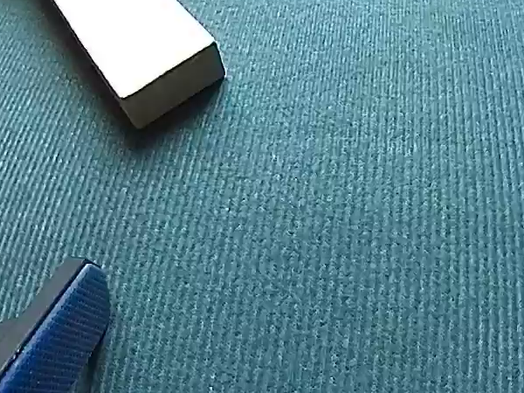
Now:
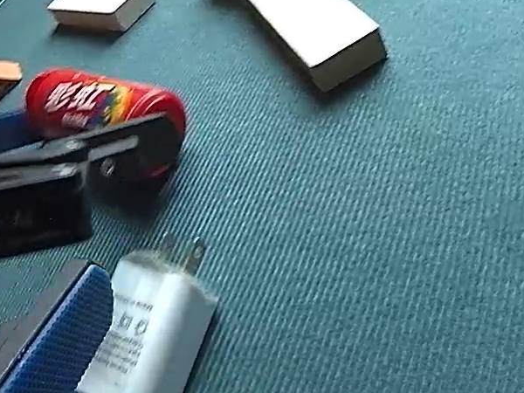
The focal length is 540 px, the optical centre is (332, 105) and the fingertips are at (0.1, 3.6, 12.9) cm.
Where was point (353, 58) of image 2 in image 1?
[179, 84]
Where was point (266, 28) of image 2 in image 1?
[63, 26]
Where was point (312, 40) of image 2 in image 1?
[123, 59]
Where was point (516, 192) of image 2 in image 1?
[416, 296]
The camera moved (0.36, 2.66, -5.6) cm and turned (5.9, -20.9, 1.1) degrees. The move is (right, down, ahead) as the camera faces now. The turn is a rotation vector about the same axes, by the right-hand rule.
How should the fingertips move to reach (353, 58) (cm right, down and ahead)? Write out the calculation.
Same point in image 1: (179, 84)
Lens distortion: small
With the camera's turn undone = (179, 84) rotated by (-5.9, 20.9, -1.1) degrees = (380, 141)
Disparity in y = 141 - 58 = 83 px
Pixels from centre = 141 - 105 = 36 px
Depth = (focal length * move down - pixels from centre * move ahead) / disparity = (540 * 2.66 - 36 * (-5.6)) / 83 = (1436.4 - (-201.6)) / 83 = 1638 / 83 = 19.7 cm
Right of the camera = (x - centre x) * depth / focal length = (353 - 332) * 19.7 / 540 = 0.8 cm
Down from the camera = (y - centre y) * depth / focal length = (58 - 105) * 19.7 / 540 = -1.7 cm
Offset = (right, down, depth) - fingertips = (0.8, -1.7, 19.7) - (0.1, 3.6, 12.9) = (0.7, -5.3, 6.8) cm
Would closing now pinch that exact spot? no
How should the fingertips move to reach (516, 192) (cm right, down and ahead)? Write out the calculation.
Same point in image 1: (416, 296)
Lens distortion: large, but it has little effect on this depth
With the camera's turn undone = (416, 296) rotated by (-5.9, 20.9, -1.1) degrees = (656, 391)
Disparity in y = 391 - 192 = 199 px
Pixels from centre = 391 - 105 = 286 px
Depth = (focal length * move down - pixels from centre * move ahead) / disparity = (540 * 2.66 - 286 * (-5.6)) / 199 = (1436.4 - (-1601.6)) / 199 = 3038 / 199 = 15.3 cm
Right of the camera ~ 5.5 cm
Down from the camera ~ 2.6 cm
Offset = (right, down, depth) - fingertips = (5.5, 2.6, 15.3) - (0.1, 3.6, 12.9) = (5.4, -1.0, 2.4) cm
Would closing now pinch that exact spot? no
